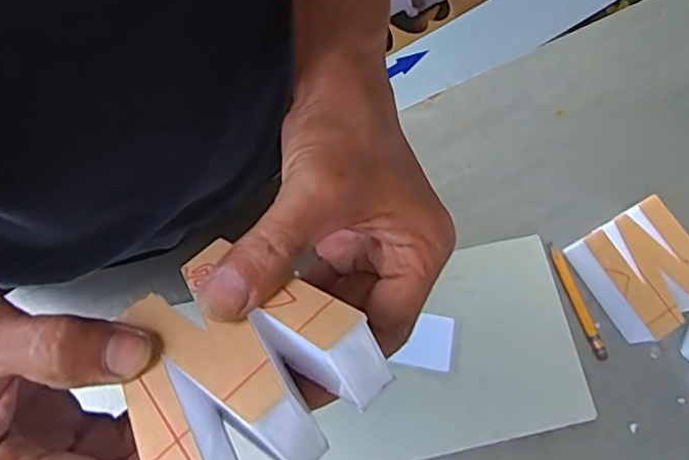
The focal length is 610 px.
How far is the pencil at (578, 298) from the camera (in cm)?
46.9
